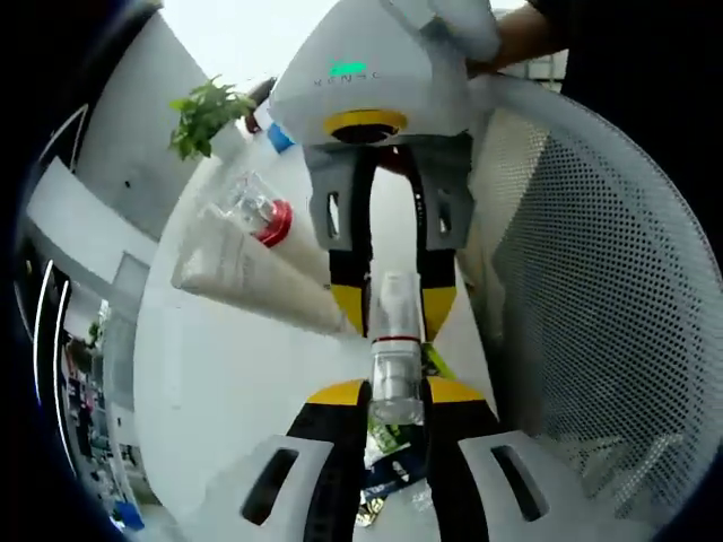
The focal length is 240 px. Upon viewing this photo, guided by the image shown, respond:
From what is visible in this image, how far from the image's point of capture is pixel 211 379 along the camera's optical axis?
292 millimetres

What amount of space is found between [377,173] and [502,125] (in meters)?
0.206

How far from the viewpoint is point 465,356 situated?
19.9 centimetres

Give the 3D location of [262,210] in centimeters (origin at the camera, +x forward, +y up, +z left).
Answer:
(15.0, 4.8, 8.8)

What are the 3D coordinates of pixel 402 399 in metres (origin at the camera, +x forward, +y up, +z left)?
(0.103, -0.057, -0.008)

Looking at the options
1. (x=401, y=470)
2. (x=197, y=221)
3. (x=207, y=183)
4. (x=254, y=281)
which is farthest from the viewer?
(x=207, y=183)

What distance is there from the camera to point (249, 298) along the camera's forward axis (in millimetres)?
125

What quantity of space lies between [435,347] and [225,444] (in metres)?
0.351

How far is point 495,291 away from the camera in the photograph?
0.231m

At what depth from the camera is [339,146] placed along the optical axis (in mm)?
109

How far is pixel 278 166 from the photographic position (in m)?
0.466

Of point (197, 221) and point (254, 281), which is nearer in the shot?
point (197, 221)

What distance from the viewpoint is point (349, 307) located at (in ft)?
0.500

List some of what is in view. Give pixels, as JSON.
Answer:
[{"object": "slim clear bottle", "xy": [395, 339]}]

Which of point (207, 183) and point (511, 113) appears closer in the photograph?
point (511, 113)

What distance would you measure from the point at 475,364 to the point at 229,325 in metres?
0.351

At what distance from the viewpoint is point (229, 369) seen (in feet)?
0.935

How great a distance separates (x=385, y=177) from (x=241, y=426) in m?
0.414
